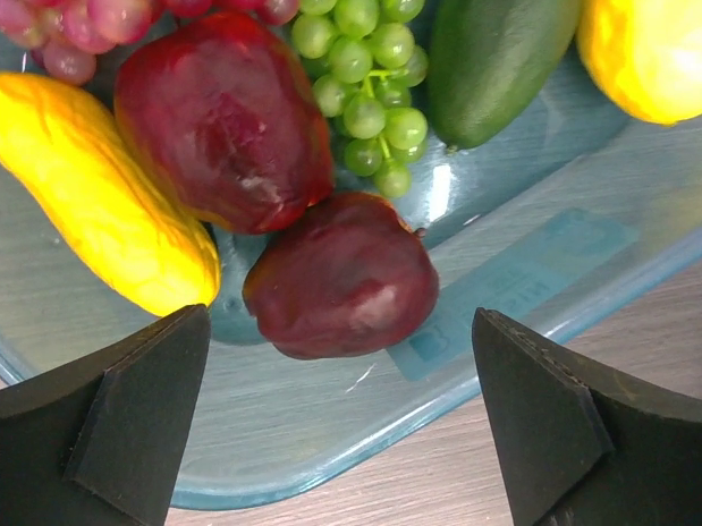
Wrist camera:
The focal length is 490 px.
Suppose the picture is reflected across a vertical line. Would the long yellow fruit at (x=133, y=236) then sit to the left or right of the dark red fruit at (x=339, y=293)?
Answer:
Right.
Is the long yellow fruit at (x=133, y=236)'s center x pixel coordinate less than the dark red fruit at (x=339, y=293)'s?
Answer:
Yes.
